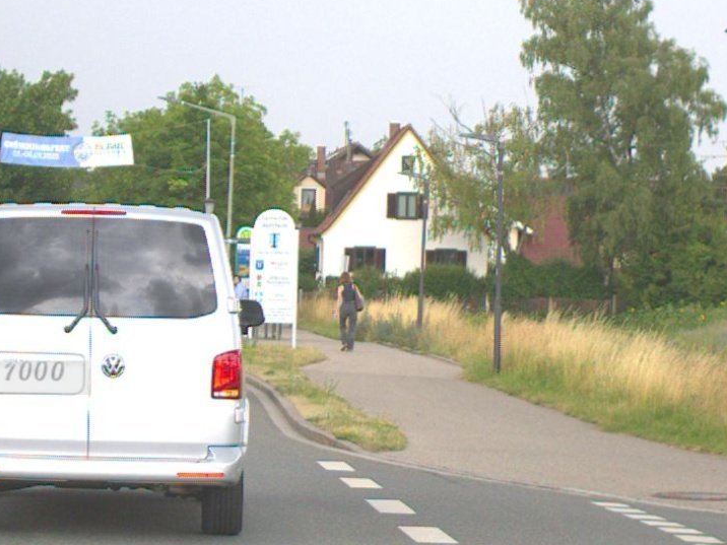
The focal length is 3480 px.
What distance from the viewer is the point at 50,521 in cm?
2121

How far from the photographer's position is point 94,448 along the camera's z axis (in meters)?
19.8

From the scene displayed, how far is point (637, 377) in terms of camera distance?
49404 mm

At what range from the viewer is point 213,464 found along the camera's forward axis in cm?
1979

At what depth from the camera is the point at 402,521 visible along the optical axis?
73.2ft

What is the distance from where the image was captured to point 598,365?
1995 inches

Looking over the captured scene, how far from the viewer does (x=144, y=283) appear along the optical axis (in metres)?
19.8

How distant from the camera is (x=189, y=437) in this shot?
1983cm
